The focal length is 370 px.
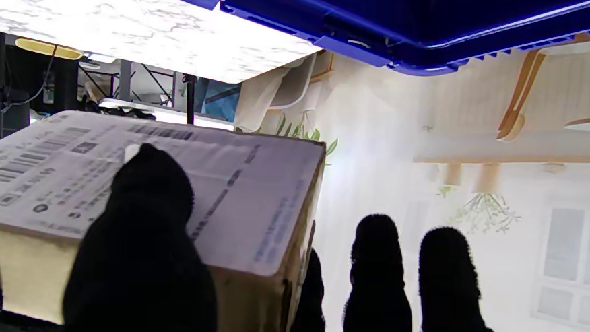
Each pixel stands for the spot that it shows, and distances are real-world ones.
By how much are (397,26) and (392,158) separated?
1.493 ft

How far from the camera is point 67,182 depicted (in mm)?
124

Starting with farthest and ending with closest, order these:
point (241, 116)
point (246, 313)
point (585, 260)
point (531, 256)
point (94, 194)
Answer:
point (241, 116)
point (531, 256)
point (585, 260)
point (94, 194)
point (246, 313)

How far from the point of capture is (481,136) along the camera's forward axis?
614 mm

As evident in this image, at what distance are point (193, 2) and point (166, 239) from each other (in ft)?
0.600

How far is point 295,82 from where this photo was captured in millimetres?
879

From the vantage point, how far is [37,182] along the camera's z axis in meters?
0.122

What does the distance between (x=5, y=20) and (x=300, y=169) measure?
0.806m

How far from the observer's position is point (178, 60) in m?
0.838

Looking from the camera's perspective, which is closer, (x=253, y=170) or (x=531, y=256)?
(x=253, y=170)

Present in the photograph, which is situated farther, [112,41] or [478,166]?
[112,41]

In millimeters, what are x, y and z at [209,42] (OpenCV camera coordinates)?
(-160, -228, 702)

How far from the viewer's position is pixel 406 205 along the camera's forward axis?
0.666 m

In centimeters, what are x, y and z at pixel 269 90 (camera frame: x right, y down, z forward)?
(-6.6, -19.4, 98.0)

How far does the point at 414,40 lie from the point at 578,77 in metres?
0.414

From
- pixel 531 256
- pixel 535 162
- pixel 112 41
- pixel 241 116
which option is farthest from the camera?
pixel 241 116

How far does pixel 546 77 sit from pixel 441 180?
21.7cm

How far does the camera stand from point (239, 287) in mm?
88

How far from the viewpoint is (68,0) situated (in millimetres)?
570

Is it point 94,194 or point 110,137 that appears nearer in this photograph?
point 94,194

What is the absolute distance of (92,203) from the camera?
4.51 inches

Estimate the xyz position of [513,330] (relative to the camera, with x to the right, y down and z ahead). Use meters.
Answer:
(0.299, 0.225, 0.487)

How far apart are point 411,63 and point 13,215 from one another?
0.892 ft
